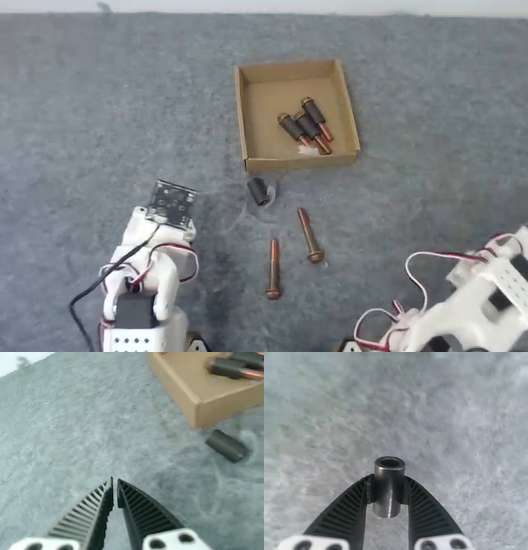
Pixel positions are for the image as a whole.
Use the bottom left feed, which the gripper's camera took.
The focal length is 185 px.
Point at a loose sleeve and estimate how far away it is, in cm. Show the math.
Pixel: (227, 445)
Endpoints: (221, 455), (234, 437)
Span in pixels = √((234 - 221)² + (455 - 437)²) = 22 px
Actual span ≈ 1.9 cm
Depth = focal length · actual span / span in pixels = 185 · 1.9 / 22 = 16.0 cm
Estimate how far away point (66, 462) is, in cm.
21.1
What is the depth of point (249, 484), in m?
0.152
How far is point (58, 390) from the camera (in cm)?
26.3
